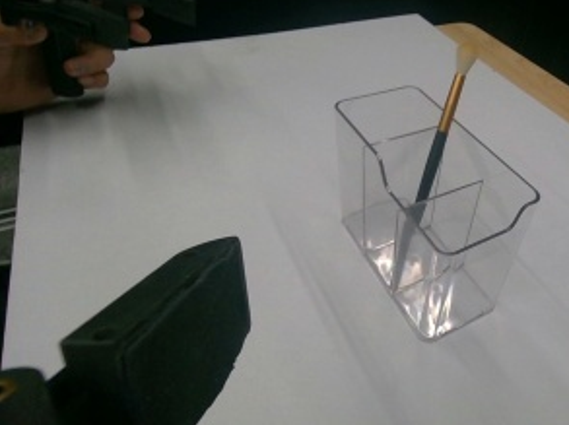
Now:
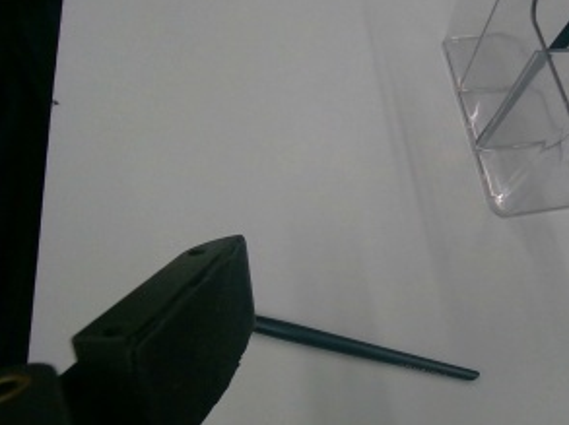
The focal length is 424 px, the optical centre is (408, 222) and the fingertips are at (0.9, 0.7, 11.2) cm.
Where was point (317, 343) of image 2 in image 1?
out of view
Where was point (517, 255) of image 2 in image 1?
[456, 370]
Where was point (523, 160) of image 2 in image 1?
[433, 288]
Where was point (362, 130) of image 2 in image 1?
[291, 310]
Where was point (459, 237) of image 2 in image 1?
[400, 373]
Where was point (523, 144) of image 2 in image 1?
[428, 276]
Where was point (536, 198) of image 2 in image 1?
[455, 316]
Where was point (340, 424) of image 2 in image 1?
out of view
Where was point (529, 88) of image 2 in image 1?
[415, 234]
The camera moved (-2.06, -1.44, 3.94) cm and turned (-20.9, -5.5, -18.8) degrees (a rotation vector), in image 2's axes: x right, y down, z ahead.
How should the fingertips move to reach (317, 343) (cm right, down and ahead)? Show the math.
In image 1: out of view, so can't triangulate
Depth ≈ 19.0 cm
Right of the camera = (x - centre x) × depth / focal length = (317 - 408) × 19.0 / 424 = -4.1 cm
Down from the camera = (y - centre y) × depth / focal length = (343 - 222) × 19.0 / 424 = 5.4 cm
From the fingertips = (right, down, depth) - fingertips = (-4.1, 5.4, 19.0) - (0.9, 0.7, 11.2) = (-5.0, 4.7, 7.8) cm
Between the fingers? no
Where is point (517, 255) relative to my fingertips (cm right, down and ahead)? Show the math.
In image 1: (456, 370)
Lens distortion: small
Without the rotation = (456, 370) rotated by (20.9, 5.5, 18.8) degrees = (470, 226)
Disparity in x = 470 - 517 = -47 px
Pixels from centre = 470 - 408 = 62 px
Depth = (focal length × move right - pixels from centre × move ahead) / disparity = (424 × (-2.06) - 62 × 3.94) / (-47) = (-873.44 - 244.28) / (-47) = -1117.72 / (-47) = 23.8 cm
Right of the camera = (x - centre x) × depth / focal length = (517 - 408) × 23.8 / 424 = 6.1 cm
Down from the camera = (y - centre y) × depth / focal length = (255 - 222) × 23.8 / 424 = 1.9 cm
From the fingertips = (right, down, depth) - fingertips = (6.1, 1.9, 23.8) - (0.9, 0.7, 11.2) = (5.2, 1.2, 12.6) cm
Between the fingers? no
